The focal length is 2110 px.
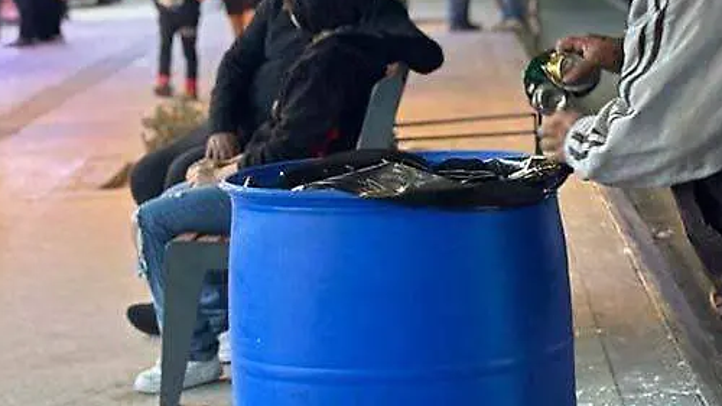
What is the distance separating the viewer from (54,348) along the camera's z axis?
8.07m

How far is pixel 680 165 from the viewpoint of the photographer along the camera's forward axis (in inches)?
148

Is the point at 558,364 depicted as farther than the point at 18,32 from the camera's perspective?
No

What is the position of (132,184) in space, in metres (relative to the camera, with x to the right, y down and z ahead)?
(-0.89, -0.07, 8.27)

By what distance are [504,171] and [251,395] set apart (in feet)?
2.34

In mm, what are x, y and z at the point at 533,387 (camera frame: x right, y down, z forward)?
(332, 356, 4050)

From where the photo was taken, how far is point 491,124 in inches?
519

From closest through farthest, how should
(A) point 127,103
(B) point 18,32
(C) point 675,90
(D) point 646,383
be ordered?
(C) point 675,90 → (D) point 646,383 → (A) point 127,103 → (B) point 18,32

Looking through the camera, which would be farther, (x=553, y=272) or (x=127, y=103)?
(x=127, y=103)

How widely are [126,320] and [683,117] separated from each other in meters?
5.07

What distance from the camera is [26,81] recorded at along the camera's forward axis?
19.5 meters

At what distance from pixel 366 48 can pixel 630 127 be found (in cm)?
310

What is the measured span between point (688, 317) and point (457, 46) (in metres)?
11.8

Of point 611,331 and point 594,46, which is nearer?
point 594,46

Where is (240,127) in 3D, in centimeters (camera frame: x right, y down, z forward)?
(-43, -27, 752)

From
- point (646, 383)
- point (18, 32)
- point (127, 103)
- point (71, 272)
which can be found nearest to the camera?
point (646, 383)

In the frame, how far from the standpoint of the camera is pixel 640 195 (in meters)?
11.7

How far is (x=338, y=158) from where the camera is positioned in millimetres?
4450

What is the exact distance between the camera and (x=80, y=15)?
30.1 m

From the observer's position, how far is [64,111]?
16.5m

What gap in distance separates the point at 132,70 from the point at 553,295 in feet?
53.4

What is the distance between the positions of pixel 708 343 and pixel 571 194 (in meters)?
2.85

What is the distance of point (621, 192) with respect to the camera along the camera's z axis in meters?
11.0
